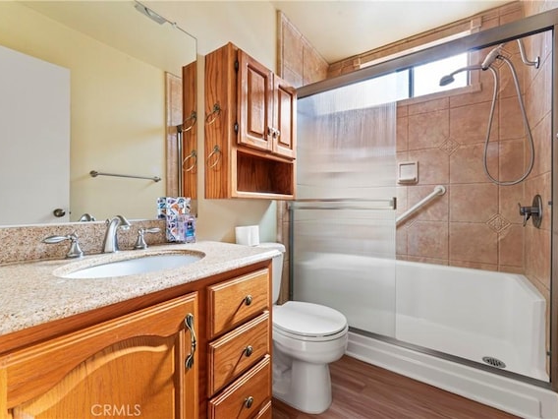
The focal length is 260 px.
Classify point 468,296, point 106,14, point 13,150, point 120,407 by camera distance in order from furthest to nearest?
1. point 468,296
2. point 106,14
3. point 13,150
4. point 120,407

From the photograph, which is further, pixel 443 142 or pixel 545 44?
pixel 443 142

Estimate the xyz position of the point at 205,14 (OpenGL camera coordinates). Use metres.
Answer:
(-0.41, 1.09, -1.45)

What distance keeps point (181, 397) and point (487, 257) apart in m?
2.29

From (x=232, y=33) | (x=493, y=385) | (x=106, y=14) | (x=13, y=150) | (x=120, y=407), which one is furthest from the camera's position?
(x=232, y=33)

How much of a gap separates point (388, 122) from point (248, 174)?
978mm

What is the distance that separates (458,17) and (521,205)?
157cm

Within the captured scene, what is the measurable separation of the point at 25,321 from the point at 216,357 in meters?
0.51

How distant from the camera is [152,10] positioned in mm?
1212

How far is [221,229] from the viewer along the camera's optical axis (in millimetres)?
1529

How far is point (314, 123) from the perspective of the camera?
1.94 m

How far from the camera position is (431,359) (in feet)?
4.83

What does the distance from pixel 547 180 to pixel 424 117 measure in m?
1.12

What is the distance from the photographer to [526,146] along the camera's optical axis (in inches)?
71.8

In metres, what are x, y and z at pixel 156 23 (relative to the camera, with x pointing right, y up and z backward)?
(-0.58, 0.88, -1.23)

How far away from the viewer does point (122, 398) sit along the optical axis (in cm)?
60

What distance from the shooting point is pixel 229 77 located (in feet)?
4.26

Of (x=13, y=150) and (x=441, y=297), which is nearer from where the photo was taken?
(x=13, y=150)

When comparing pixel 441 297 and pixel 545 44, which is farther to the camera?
pixel 441 297

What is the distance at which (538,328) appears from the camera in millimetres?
1315

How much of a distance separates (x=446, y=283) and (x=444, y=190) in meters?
0.77

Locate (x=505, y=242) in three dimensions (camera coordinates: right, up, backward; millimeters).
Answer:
(1732, -252, -1916)

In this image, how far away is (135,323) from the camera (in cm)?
61
